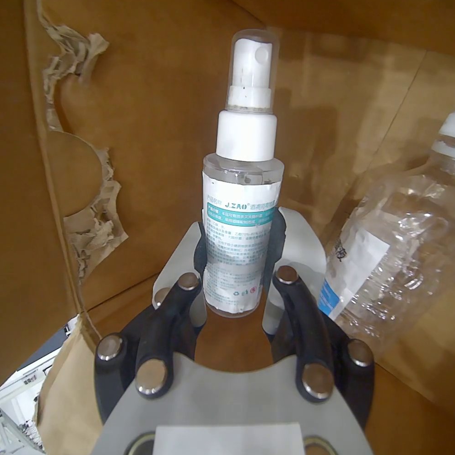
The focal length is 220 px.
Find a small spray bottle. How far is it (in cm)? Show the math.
Location: (242, 176)
Endpoints: (204, 166), (281, 180)
Size in the image = √((281 - 204)² + (180 - 166)²) = 78 px
True size ≈ 3.5 cm
Distance from the camera = focal length × true size / size in the image = 220 × 3.5 / 78 = 9.9 cm
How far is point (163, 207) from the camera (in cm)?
17.7
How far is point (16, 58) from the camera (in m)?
0.076
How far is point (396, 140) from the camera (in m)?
0.135
